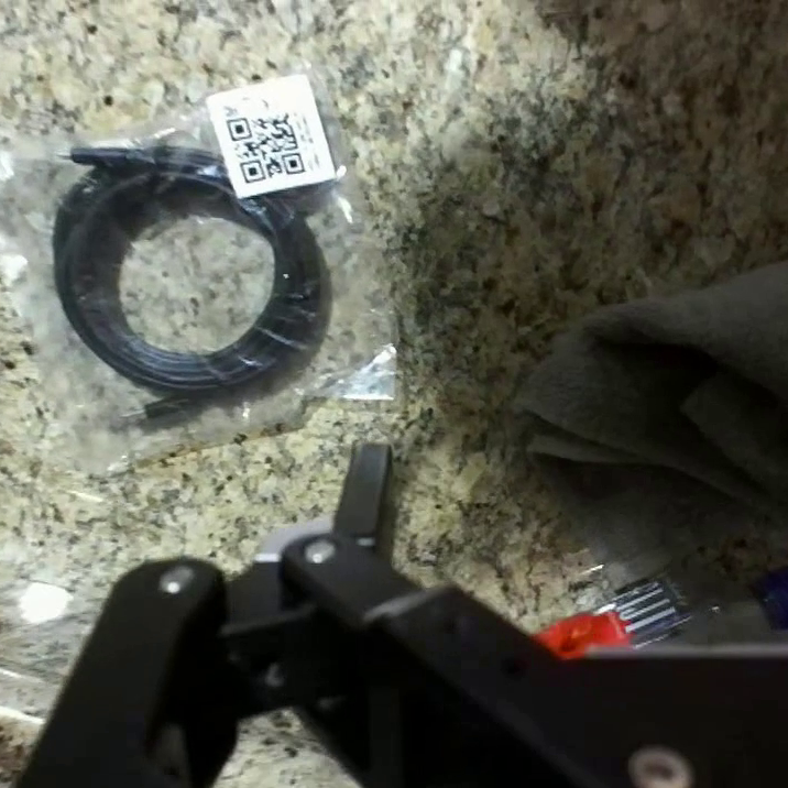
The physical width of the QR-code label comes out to 50 millimeters.
